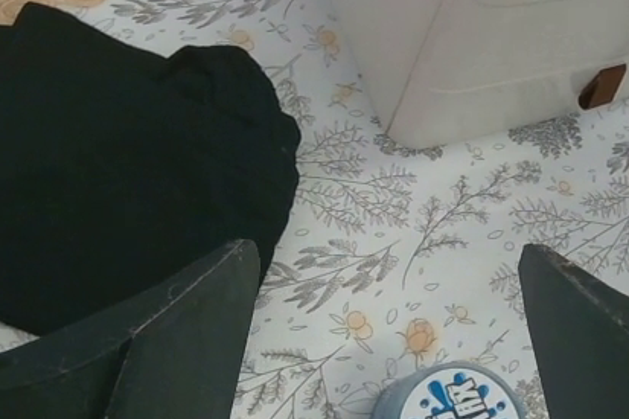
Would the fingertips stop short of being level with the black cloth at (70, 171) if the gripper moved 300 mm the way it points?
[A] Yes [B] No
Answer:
[B] No
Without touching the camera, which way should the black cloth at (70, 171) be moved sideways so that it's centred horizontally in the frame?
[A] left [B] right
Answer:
[B] right
